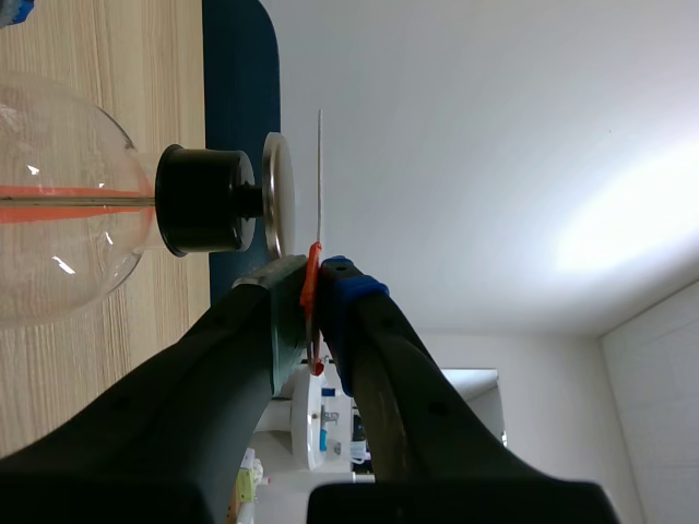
the flask near (x=55, y=209) or point (x=314, y=211) in front - the flask near (x=55, y=209)
foreground pick, point (x=575, y=425) vs the white disc near (x=280, y=197) - the white disc near (x=280, y=197)
closest between point (x=14, y=413) and point (x=397, y=201) - point (x=14, y=413)
